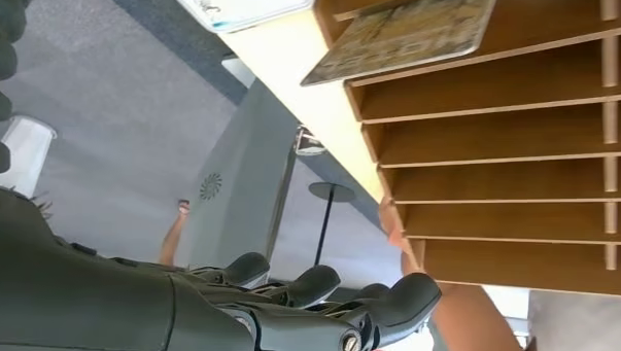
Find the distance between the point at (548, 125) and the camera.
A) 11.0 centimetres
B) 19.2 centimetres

B) 19.2 centimetres

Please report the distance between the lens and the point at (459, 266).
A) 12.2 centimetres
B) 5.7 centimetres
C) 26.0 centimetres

C) 26.0 centimetres

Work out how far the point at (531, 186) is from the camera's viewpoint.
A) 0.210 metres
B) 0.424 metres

A) 0.210 metres

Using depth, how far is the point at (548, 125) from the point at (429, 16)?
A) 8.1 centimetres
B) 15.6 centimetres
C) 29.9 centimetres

A) 8.1 centimetres

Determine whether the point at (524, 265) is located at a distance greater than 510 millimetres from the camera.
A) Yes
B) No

B) No

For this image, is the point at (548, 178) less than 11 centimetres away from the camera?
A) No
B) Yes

A) No

